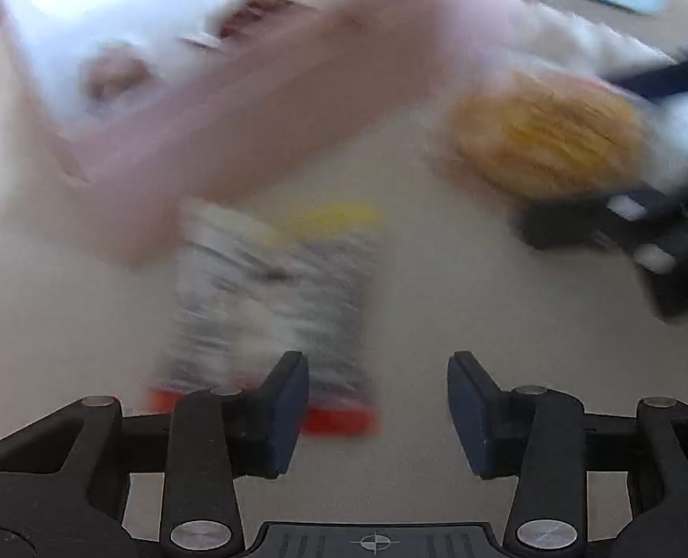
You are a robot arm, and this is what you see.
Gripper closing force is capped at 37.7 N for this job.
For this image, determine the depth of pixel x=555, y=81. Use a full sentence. In camera coordinates, pixel x=555, y=81 has a depth of 20.1 centimetres.
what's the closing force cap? 37.7 N
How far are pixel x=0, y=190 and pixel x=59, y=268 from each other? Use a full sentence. The straight-line distance between pixel x=0, y=190 and pixel x=59, y=268 is 6.6 centimetres.
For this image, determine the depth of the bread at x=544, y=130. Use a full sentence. From where the picture was taken, the bread at x=544, y=130 is about 19.8 centimetres away.
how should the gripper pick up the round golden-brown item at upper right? Close slowly with light force so it doesn't get crushed.
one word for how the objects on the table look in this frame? Blurry
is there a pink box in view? Yes, at the upper left.
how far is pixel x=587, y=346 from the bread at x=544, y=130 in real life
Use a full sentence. Between the bread at x=544, y=130 and pixel x=587, y=346, the distance is 7.8 centimetres.
